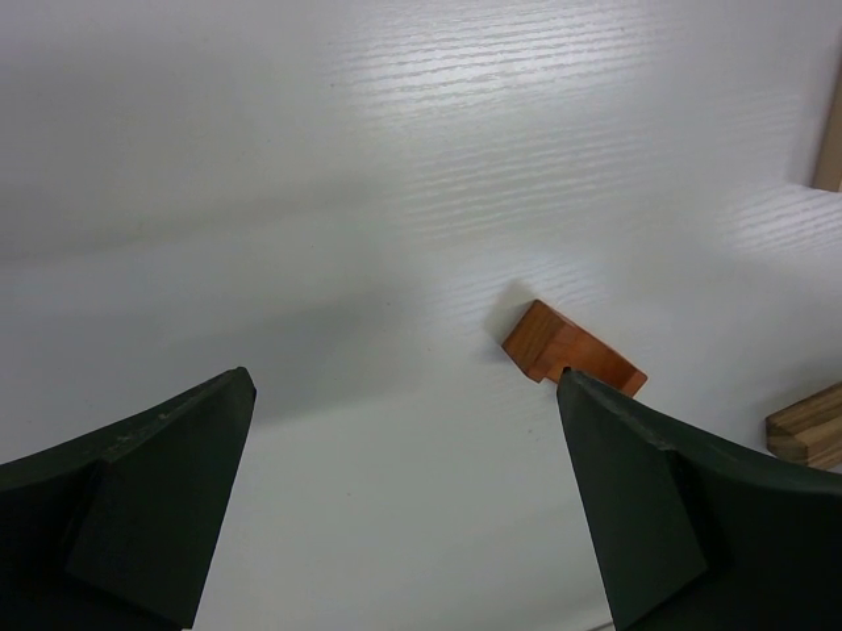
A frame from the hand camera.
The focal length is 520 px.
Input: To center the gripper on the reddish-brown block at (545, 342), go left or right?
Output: right
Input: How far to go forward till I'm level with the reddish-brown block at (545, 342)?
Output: 5.3 centimeters
